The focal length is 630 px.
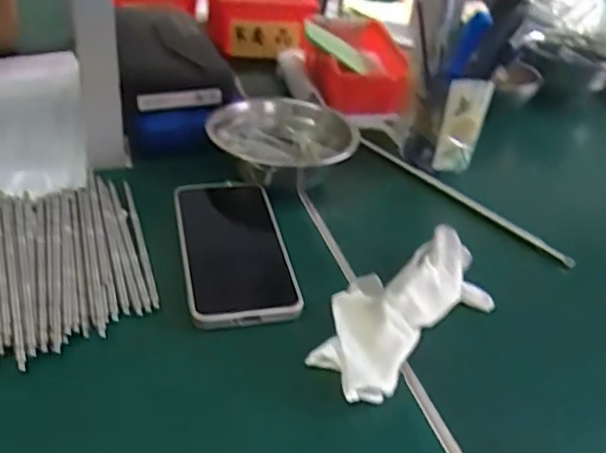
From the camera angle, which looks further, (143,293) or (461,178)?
(461,178)

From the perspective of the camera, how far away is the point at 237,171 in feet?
1.67

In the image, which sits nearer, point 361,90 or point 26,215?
point 26,215

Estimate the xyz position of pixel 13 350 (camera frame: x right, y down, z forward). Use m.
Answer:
(-0.167, 0.071, 0.364)

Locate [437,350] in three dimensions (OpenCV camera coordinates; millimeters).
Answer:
(154, 141, 720)

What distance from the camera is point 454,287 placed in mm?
441

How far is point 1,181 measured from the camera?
502 millimetres

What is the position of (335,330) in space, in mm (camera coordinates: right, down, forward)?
(21, 67, 408)

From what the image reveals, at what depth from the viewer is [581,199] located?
778 millimetres

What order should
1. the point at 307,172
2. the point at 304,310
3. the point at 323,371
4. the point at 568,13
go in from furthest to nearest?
1. the point at 568,13
2. the point at 307,172
3. the point at 304,310
4. the point at 323,371

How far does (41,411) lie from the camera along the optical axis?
348 millimetres

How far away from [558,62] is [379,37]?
0.707 feet

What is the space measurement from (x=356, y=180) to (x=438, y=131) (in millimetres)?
89

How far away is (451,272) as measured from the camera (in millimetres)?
449

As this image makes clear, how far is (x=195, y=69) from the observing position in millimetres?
537

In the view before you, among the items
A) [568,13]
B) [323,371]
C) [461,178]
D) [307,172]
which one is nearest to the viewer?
[323,371]

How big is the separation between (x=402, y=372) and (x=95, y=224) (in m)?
0.24

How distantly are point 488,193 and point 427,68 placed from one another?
179 mm

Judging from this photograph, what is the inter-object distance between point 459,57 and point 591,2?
62.2cm

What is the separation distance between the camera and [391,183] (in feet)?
1.91

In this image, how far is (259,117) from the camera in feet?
1.88

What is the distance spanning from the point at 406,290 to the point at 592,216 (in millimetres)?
450

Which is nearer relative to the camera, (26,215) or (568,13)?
(26,215)
